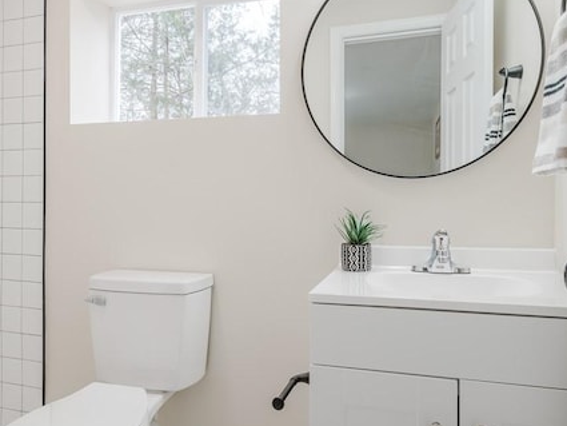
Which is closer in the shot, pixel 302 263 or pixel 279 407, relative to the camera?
pixel 279 407

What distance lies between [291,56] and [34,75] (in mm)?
1103

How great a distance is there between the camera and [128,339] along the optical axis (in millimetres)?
1550

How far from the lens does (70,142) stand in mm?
1860

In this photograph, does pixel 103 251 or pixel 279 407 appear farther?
pixel 103 251

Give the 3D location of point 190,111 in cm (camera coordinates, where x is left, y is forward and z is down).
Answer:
(40, 198, -43)

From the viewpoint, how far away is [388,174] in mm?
1499

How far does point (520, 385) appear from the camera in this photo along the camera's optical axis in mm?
948

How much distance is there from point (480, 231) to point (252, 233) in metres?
0.75

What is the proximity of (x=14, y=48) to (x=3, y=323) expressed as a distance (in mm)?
1165

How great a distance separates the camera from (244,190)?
1647 millimetres

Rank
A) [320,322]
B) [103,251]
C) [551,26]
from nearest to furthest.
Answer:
[320,322], [551,26], [103,251]

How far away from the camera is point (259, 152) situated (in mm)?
1629

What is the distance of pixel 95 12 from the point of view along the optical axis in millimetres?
2005

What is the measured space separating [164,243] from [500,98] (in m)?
1.24

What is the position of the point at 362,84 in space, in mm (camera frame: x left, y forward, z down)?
(-259, 1539, -423)

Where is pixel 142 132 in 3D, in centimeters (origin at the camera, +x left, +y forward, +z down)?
(54, 176, -31)

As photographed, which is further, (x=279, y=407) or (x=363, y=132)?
(x=363, y=132)

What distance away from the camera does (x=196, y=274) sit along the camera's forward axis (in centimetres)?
167

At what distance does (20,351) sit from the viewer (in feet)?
6.34

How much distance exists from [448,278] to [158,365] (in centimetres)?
97

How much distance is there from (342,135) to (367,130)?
0.28ft

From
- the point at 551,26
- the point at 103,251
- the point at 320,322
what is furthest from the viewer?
the point at 103,251
